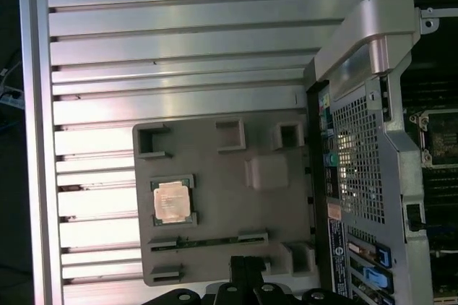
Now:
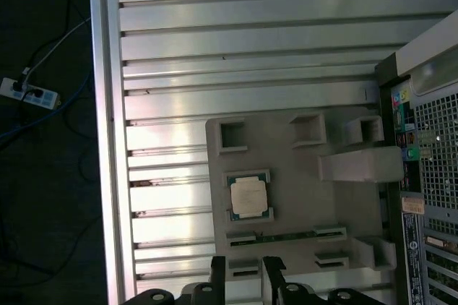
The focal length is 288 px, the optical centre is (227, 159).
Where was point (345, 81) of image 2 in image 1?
[276, 85]
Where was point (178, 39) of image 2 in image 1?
[108, 44]
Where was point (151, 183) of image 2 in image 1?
[80, 188]
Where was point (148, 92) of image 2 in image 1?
[79, 98]
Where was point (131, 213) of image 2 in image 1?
[60, 218]
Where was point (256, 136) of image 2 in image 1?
[182, 141]
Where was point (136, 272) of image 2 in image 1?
[63, 276]
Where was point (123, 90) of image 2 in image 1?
[53, 95]
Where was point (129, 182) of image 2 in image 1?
[58, 187]
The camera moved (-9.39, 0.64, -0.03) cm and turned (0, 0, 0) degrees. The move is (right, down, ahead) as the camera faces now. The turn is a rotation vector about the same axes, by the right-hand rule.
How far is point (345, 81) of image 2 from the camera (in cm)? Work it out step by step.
In image 1: (276, 85)
Lens distortion: small
Corrected for the turn = (276, 85) rotated by (0, 0, 0) degrees = (276, 85)
Shift in x = 276 - 345 = -69 px
Pixels from centre = 276 - 227 = 49 px
Depth = (focal length * move right - pixels from centre * move ahead) / shift = (288 * (-9.39) - 49 * (-0.03)) / (-69) = (-2704.32 - (-1.47)) / (-69) = -2702.85 / (-69) = 39.2 cm
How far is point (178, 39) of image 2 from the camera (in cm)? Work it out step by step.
In image 1: (108, 44)
Lens distortion: small
Corrected for the turn = (108, 44) rotated by (0, 0, 0) degrees = (108, 44)
Shift in x = 108 - 178 = -70 px
Pixels from centre = 108 - 227 = -119 px
Depth = (focal length * move right - pixels from centre * move ahead) / shift = (288 * (-9.39) - (-119) * (-0.03)) / (-70) = (-2704.32 - 3.57) / (-70) = -2707.89 / (-70) = 38.7 cm
